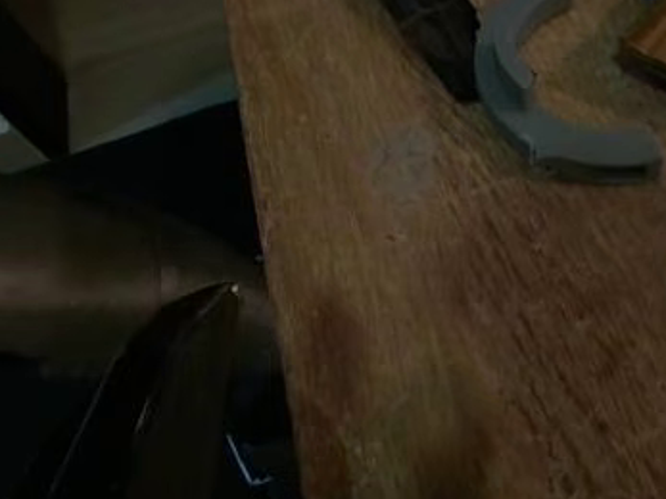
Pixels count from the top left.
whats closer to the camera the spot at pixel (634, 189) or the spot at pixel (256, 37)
spot at pixel (634, 189)
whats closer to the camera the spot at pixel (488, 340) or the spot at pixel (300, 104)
spot at pixel (488, 340)
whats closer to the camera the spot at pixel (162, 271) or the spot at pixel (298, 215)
spot at pixel (298, 215)
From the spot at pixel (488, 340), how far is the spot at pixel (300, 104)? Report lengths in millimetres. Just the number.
86
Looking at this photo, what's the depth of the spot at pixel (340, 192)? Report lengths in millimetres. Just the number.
204
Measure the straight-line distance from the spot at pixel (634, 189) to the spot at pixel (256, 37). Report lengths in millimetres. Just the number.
118
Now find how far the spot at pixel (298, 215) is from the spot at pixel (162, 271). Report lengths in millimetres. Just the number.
210
